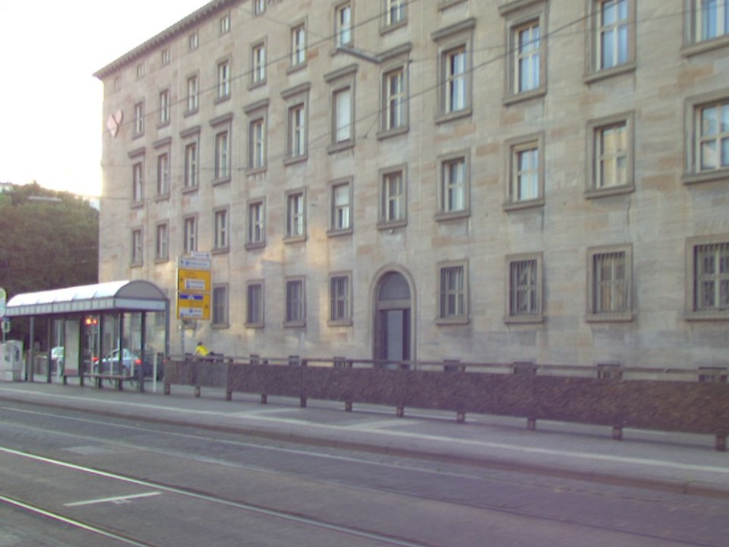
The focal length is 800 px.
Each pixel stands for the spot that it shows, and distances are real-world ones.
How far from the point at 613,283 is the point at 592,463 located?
1853cm

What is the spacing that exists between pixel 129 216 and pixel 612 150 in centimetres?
3449

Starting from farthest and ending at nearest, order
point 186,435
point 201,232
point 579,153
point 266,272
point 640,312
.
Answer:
point 201,232
point 266,272
point 579,153
point 640,312
point 186,435

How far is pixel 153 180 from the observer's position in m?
50.3

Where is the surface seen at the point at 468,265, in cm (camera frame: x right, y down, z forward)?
(398, -25, 3131)

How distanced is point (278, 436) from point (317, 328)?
82.5ft

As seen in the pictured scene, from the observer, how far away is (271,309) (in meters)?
40.4

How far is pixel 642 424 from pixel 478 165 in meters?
20.8

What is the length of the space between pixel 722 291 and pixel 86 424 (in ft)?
61.3

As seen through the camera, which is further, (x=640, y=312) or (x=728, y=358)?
(x=640, y=312)

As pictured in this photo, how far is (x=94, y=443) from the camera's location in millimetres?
11983

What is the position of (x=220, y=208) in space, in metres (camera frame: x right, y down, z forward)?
(-8.13, -3.54, 44.56)

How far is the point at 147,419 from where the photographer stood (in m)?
15.2

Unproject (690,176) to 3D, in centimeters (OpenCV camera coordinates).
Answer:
(981, -284, 2525)

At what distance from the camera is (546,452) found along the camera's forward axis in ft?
34.4

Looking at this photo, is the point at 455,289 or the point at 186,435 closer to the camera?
the point at 186,435

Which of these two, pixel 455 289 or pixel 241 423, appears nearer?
pixel 241 423

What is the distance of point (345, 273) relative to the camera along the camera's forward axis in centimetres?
3655

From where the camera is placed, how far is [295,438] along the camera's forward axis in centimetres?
1220

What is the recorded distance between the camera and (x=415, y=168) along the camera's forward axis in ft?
111

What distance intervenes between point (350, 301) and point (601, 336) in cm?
1242

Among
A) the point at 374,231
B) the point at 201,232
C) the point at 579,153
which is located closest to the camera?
the point at 579,153

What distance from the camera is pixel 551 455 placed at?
1034cm
